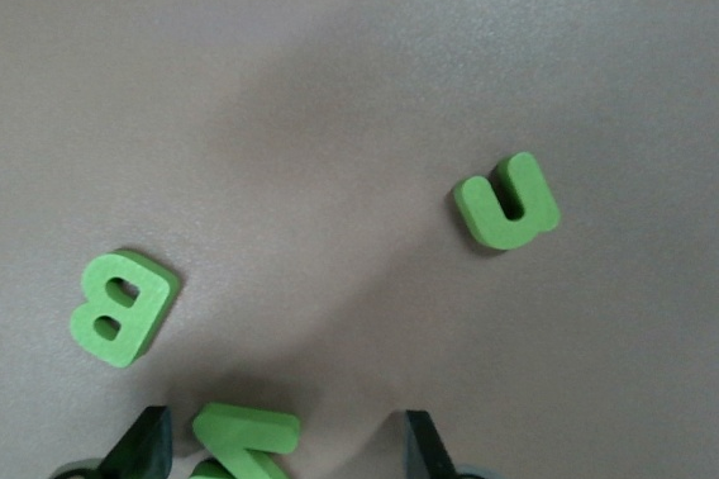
1. What does the small green letter at pixel 115,326 measure across?
2.5 centimetres
2. What's the depth to the small green letter at pixel 115,326?
(A) 14.9 centimetres (B) 9.4 centimetres
(A) 14.9 centimetres
